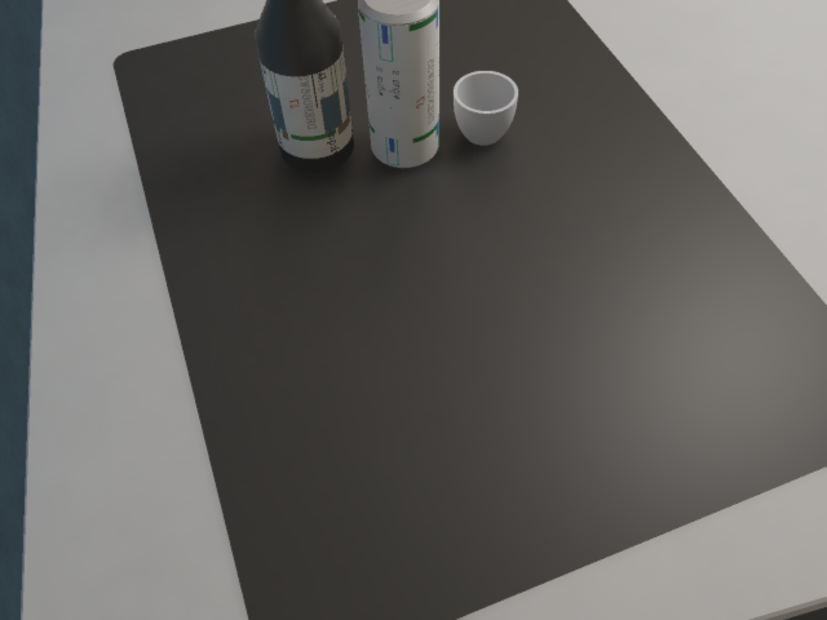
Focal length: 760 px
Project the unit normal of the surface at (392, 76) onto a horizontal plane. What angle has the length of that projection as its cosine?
0 degrees.

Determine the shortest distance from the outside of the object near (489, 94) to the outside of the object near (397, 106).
1.3 cm.

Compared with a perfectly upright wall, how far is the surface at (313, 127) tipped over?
0 degrees.

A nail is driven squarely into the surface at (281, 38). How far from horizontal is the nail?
29 degrees.

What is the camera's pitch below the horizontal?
56 degrees.

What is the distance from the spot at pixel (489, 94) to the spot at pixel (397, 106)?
10.3 cm.

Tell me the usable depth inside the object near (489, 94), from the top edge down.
3.5 cm.

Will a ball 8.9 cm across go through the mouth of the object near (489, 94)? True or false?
False.

